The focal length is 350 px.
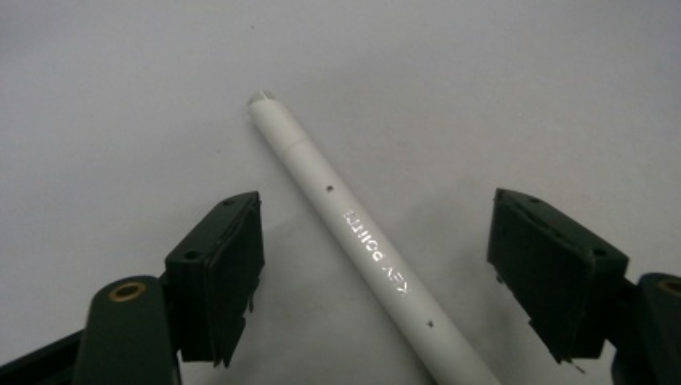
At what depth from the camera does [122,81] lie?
0.468ft

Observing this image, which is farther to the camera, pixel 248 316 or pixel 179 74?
pixel 179 74

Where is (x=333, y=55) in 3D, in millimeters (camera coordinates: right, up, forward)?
(-3, 60, 151)

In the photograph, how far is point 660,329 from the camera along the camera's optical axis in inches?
2.11

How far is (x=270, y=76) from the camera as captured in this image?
145mm

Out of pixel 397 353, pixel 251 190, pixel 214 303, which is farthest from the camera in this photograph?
pixel 251 190

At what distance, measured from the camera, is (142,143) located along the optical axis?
129 millimetres

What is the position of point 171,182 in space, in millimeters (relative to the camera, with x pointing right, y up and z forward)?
(-60, 4, 122)

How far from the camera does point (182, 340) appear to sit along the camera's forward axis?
62 millimetres

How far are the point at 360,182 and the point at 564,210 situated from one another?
7.1cm

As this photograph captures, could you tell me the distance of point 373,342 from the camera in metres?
0.100

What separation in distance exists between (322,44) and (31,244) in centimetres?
13.0

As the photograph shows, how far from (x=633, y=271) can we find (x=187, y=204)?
0.485ft

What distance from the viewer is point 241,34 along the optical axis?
0.156m

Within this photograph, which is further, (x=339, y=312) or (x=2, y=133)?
(x=2, y=133)

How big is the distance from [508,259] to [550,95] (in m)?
0.093

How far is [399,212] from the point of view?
4.67 inches

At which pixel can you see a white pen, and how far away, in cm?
(362, 241), 10.5 cm
